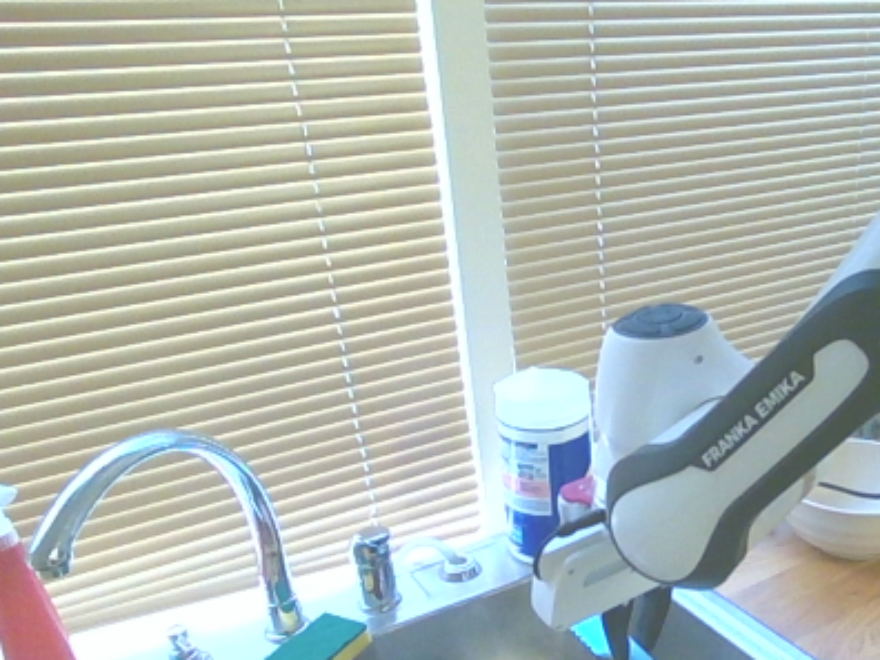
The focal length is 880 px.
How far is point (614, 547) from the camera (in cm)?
70.3
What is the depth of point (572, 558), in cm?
68.4
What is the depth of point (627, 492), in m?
0.55
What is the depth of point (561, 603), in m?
0.70
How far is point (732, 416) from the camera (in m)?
0.49
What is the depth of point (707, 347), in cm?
61.1
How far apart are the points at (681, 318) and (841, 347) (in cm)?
19.5
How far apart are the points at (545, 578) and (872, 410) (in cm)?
32.8
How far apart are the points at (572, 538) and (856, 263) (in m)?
0.33
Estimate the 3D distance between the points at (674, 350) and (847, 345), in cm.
17.5
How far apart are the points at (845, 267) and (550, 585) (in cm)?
35.1
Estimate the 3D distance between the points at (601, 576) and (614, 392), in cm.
16.8
